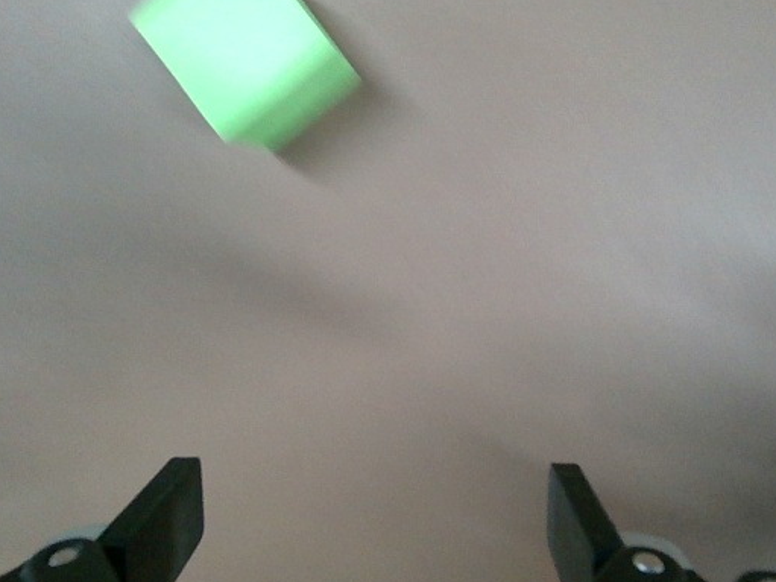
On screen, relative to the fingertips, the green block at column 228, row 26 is higher.
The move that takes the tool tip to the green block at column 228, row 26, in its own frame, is 3 in left, 6 in up and 4 in forward.
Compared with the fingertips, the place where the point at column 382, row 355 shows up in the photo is higher.
